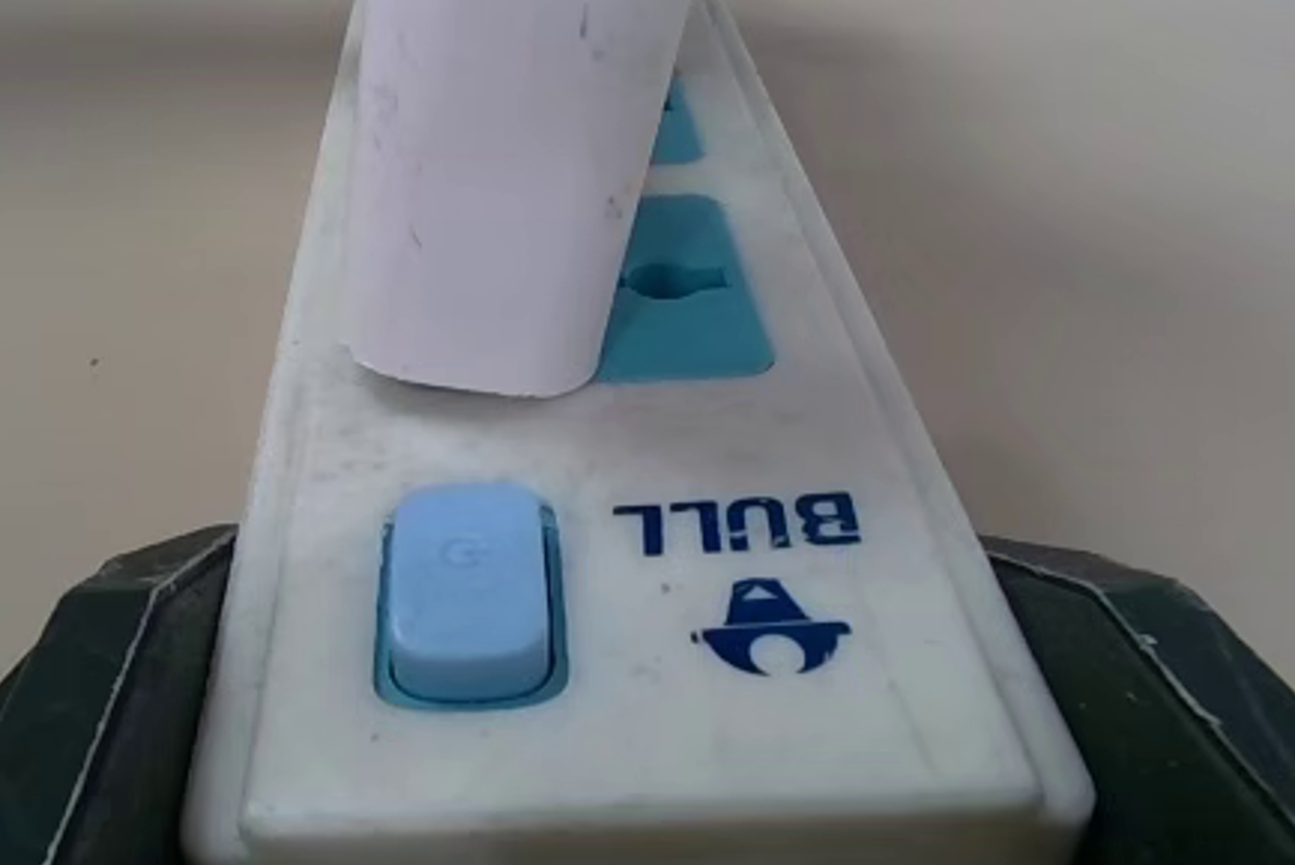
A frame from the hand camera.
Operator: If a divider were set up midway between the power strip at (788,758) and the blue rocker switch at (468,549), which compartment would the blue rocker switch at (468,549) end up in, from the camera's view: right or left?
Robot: Left.
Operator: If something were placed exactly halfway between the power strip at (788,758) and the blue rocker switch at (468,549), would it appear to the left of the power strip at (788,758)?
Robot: Yes.
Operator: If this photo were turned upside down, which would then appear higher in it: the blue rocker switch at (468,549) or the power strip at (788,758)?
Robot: The power strip.
